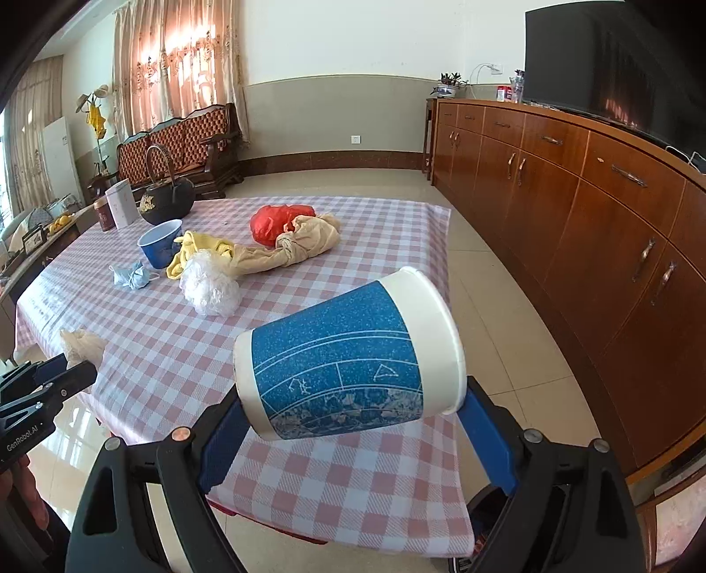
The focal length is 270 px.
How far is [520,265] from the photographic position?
101.9 centimetres

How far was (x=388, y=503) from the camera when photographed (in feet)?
0.442

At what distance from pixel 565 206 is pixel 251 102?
2659 millimetres

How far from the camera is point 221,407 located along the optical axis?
8.5 centimetres

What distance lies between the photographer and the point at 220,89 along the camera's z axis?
5.745ft

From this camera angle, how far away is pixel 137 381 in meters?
0.197

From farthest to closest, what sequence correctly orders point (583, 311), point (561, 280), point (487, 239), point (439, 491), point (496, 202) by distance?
point (487, 239) → point (496, 202) → point (561, 280) → point (583, 311) → point (439, 491)

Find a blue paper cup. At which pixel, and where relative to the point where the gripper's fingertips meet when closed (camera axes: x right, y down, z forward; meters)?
(349, 364), offset (-0.003, -0.015, -0.035)

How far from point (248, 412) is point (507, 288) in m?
1.168

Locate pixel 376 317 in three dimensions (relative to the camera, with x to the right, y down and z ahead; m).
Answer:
(0.008, 0.005, 0.100)

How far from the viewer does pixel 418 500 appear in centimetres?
14.0

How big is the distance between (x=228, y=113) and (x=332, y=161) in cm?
116.5

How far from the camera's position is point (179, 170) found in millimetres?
1755

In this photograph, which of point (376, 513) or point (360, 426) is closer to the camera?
point (360, 426)

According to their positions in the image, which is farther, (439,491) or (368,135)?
(368,135)

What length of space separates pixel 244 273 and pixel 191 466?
0.870 feet

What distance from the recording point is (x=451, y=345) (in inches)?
3.64

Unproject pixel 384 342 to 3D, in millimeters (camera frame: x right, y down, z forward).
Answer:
(10, 14, 95)
